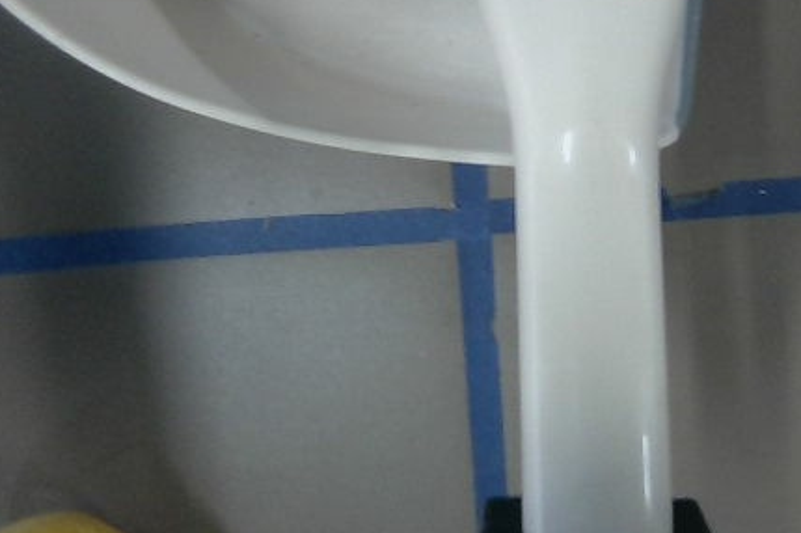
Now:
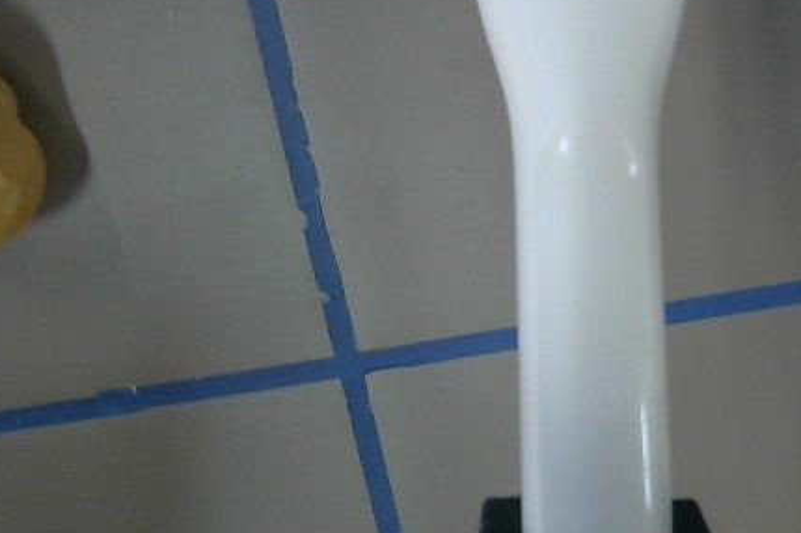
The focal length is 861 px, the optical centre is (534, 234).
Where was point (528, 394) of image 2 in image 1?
moved
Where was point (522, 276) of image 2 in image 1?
moved
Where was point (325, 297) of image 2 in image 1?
out of view
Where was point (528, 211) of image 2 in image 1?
moved
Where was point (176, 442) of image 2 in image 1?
out of view
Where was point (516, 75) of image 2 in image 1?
moved
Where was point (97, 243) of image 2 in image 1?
out of view
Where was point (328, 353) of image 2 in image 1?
out of view
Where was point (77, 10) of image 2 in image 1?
[278, 527]
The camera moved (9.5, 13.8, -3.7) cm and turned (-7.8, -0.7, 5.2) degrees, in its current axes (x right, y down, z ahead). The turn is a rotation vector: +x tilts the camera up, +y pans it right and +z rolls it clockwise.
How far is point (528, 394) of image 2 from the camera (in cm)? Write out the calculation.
Match in image 1: it moved, so can't triangulate
Depth ≈ 13.4 cm
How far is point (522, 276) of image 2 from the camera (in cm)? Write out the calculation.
Match in image 1: it moved, so can't triangulate
Depth ≈ 13.8 cm
